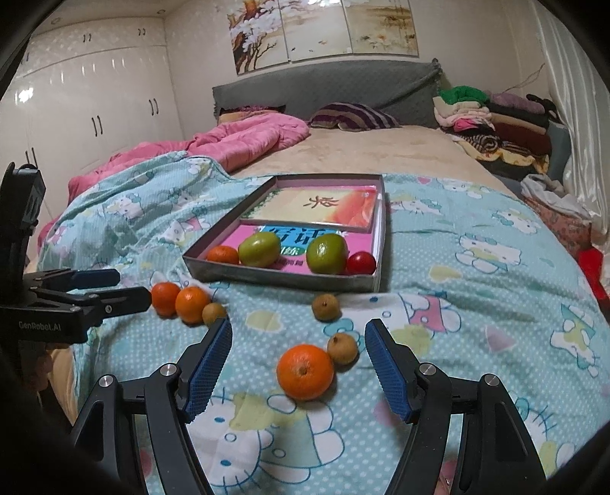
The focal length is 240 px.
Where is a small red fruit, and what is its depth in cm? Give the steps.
Pixel: (361, 262)
Opposite edges: (346, 262), (376, 262)
Span in the image = 376 - 346 = 30 px
Physical span ≈ 2.9 cm
Distance = focal length × physical span / span in the image = 240 × 2.9 / 30 = 23.2 cm
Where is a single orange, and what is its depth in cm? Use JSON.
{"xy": [305, 371], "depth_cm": 14.4}
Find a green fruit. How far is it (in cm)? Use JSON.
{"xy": [259, 249], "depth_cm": 25.4}
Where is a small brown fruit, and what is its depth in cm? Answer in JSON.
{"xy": [342, 347], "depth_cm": 15.8}
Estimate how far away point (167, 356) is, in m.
0.19
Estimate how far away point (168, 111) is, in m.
2.13
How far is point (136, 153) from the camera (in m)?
0.85
